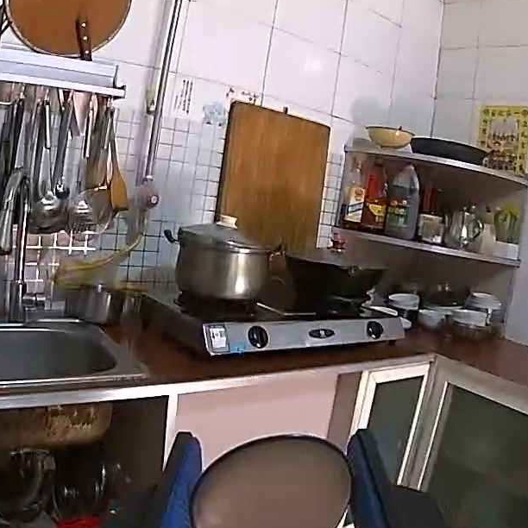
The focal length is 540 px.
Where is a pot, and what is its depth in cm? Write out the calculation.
Position in the image: (221, 263)
Endpoints: (176, 273), (267, 250)
Apparent span = sqrt((267 - 176)**2 + (273 - 250)**2) = 94 px
True span ~ 23.5 cm
Depth = focal length * true span / apparent span = 540 * 23.5 / 94 = 135.0 cm
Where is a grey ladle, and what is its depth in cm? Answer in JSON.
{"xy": [273, 497], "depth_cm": 10.8}
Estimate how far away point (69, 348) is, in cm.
115.8
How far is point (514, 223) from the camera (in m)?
1.92
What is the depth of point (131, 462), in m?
1.22
